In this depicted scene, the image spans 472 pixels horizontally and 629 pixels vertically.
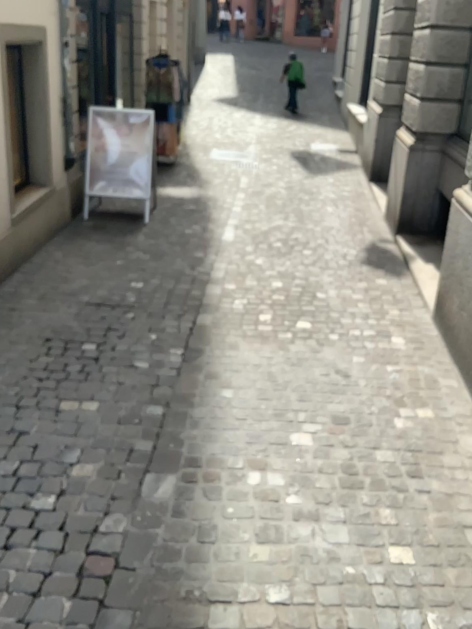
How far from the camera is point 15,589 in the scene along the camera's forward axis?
2177 mm

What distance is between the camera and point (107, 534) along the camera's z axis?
2.43m

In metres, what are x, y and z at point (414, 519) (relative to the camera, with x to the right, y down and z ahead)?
(0.68, 0.78, 2.56)

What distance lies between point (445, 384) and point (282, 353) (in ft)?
3.07

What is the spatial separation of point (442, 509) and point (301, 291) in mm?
2433

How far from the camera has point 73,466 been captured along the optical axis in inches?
110

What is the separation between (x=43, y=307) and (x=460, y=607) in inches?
126

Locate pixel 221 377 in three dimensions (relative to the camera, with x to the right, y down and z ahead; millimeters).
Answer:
(-79, 343, 3622)

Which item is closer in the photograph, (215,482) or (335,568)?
(335,568)

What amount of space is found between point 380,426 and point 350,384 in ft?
1.44

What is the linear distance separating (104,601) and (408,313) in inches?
118

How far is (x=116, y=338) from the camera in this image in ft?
13.2

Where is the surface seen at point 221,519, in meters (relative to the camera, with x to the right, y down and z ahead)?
(-0.05, 0.77, 2.53)

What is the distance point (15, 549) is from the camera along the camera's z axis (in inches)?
92.1

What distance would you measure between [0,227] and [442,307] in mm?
3090

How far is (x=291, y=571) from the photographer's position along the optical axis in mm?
2284

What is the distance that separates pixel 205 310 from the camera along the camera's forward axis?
4524mm

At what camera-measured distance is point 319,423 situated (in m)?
3.21

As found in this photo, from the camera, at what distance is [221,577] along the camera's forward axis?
225 centimetres
